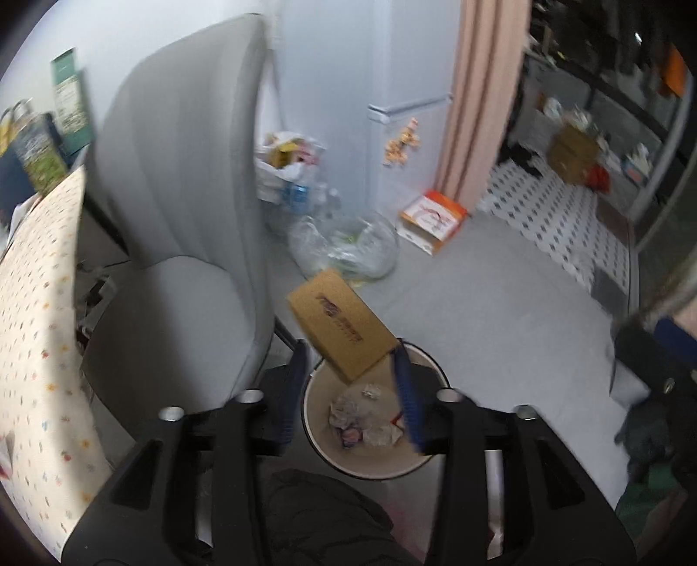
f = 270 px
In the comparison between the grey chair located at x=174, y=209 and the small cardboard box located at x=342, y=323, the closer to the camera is the small cardboard box.
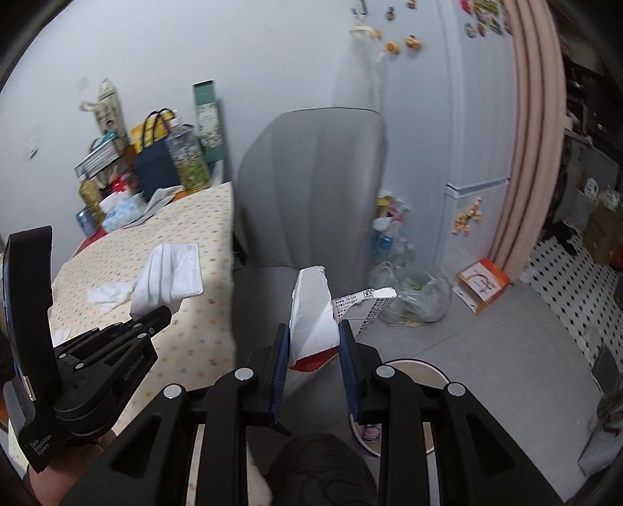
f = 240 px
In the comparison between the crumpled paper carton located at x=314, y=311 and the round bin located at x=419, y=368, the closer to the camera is the crumpled paper carton.
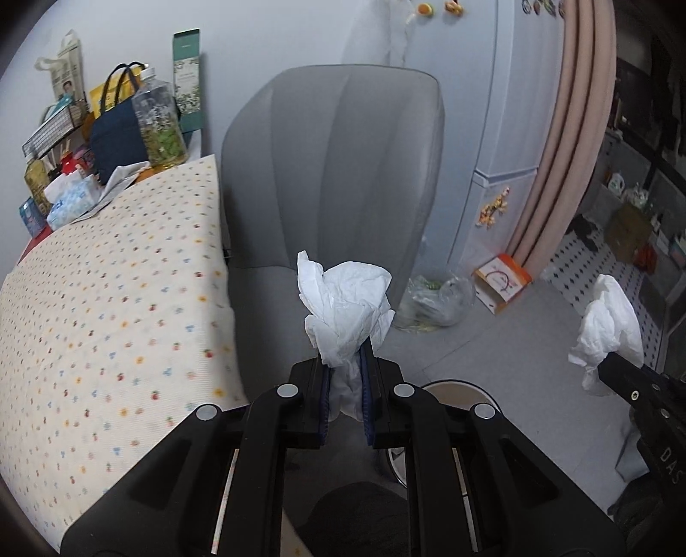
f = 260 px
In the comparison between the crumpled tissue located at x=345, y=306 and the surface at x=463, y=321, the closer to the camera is the crumpled tissue located at x=345, y=306.
